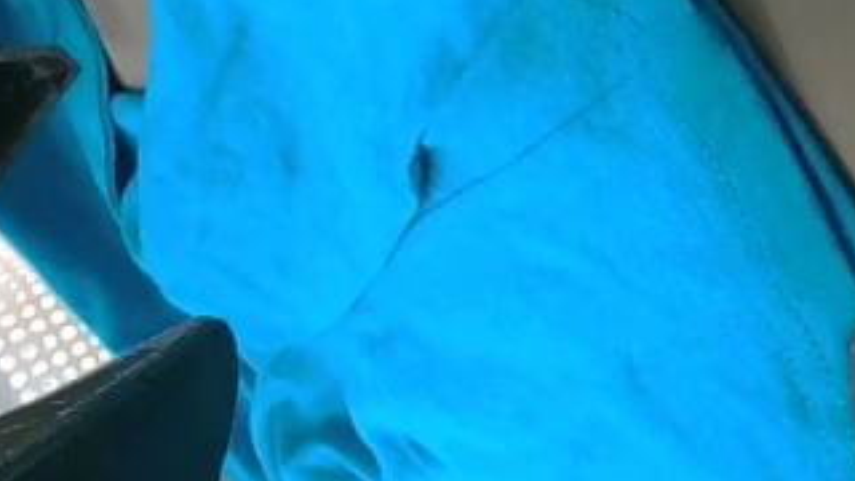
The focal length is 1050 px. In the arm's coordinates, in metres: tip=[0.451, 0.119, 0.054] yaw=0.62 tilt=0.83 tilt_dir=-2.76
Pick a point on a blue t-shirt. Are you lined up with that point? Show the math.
Blue t-shirt: pixel (412, 1)
Spot straight below the gripper: (702, 229)
Gap right in the image: about -0.069 m
Gap up in the image: about 0.014 m
Image right, in the arm's axes = (cos(yaw), sin(yaw)) = (cos(0.62), sin(0.62)) = (0.814, 0.581)
Image up, in the arm's axes = (-sin(yaw), cos(yaw)) = (-0.581, 0.814)
Move = gap right * image right + gap up * image up = -0.069 * (0.814, 0.581) + 0.014 * (-0.581, 0.814) = (-0.064, -0.029) m
Target = tip + move = (0.451, 0.119) + (-0.064, -0.029) = (0.387, 0.090) m
Length of the move = sqrt((-0.064)^2 + (-0.029)^2) = 0.070 m
Lined up (within 0.02 m)? 0.070 >= 0.02, so no
